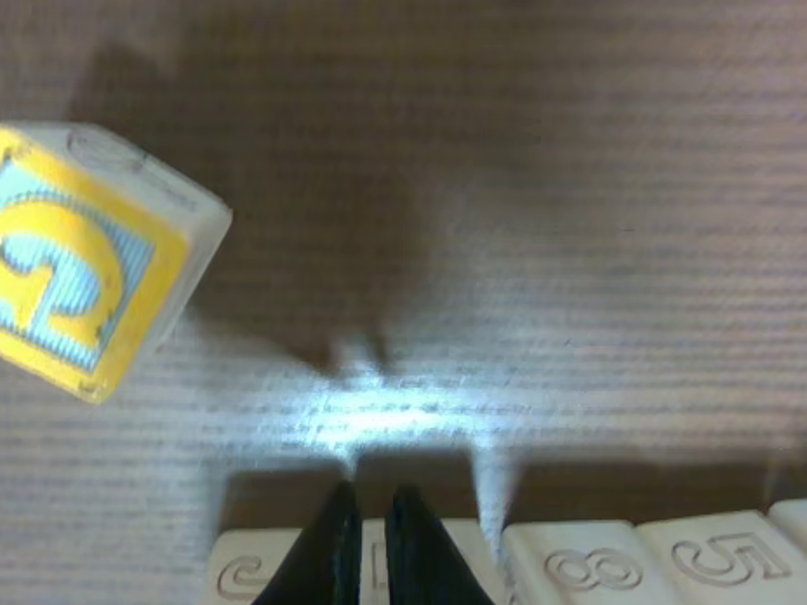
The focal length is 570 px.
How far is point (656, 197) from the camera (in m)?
0.108
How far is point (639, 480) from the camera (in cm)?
12.6
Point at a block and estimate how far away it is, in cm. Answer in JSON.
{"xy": [592, 581], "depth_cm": 10.7}
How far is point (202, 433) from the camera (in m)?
0.120
